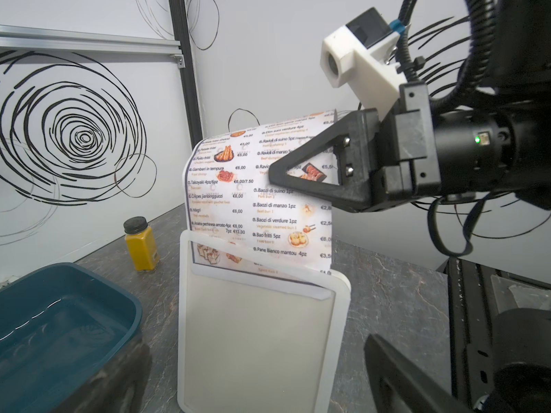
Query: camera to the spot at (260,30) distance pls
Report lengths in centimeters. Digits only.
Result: 54.1
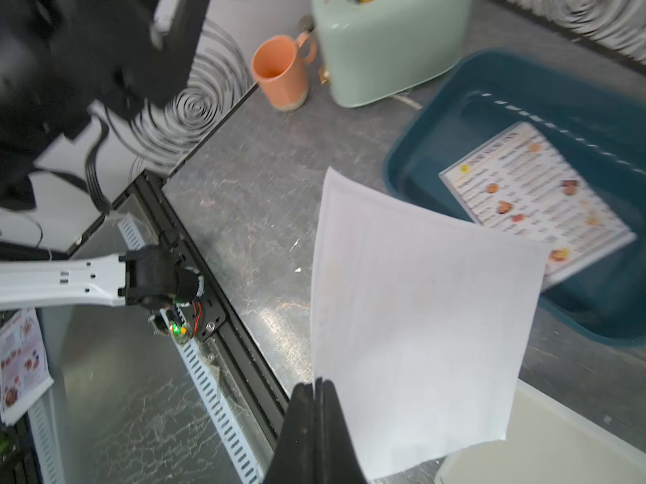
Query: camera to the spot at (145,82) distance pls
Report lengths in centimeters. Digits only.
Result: 11.8
